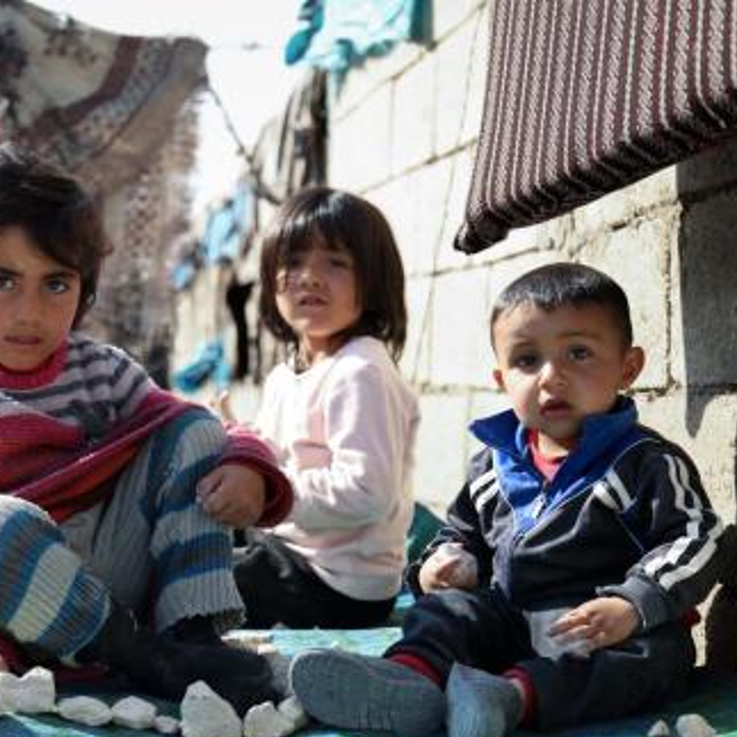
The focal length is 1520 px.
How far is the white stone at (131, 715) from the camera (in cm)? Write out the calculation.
Opposite edges: (110, 712), (157, 712)
True size ≈ 7.0 cm
Size in pixels = 157 − 110 = 47 px
Depth = focal length × true size ÷ size in pixels = 1520 × 7.0 ÷ 47 = 226.4 cm
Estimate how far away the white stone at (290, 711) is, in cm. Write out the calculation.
Opposite edges: (284, 698), (302, 728)
True size ≈ 5.4 cm
Size in pixels = √((302 − 284)² + (728 − 698)²) = 35 px
Depth = focal length × true size ÷ size in pixels = 1520 × 5.4 ÷ 35 = 234.5 cm
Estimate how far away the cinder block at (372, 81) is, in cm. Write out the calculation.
Opposite edges: (329, 113), (427, 48)
True size ≈ 42.4 cm
Size in pixels = √((427 − 329)² + (113 − 48)²) = 118 px
Depth = focal length × true size ÷ size in pixels = 1520 × 42.4 ÷ 118 = 546.2 cm
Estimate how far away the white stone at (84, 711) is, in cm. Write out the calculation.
Opposite edges: (57, 703), (112, 717)
True size ≈ 8.6 cm
Size in pixels = √((112 − 57)² + (717 − 703)²) = 57 px
Depth = focal length × true size ÷ size in pixels = 1520 × 8.6 ÷ 57 = 229.3 cm
